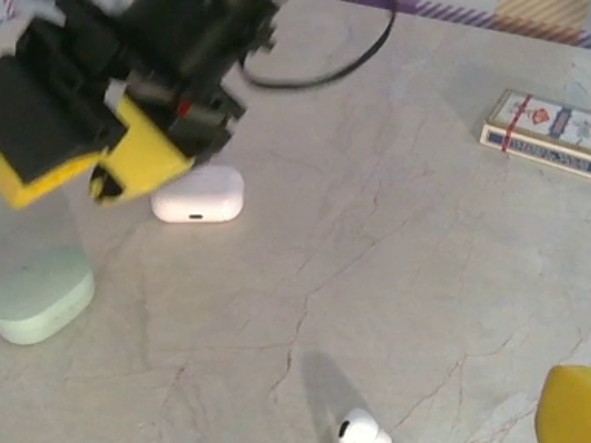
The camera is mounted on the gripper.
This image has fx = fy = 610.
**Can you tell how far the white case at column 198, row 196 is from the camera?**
37.8 cm.

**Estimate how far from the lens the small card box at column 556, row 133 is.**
44.6 cm.

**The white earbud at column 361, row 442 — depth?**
27.4 cm.

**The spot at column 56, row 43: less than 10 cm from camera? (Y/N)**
N.

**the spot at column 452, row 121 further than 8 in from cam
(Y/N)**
Y.

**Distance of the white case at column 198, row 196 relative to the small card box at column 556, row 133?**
25.8 cm.

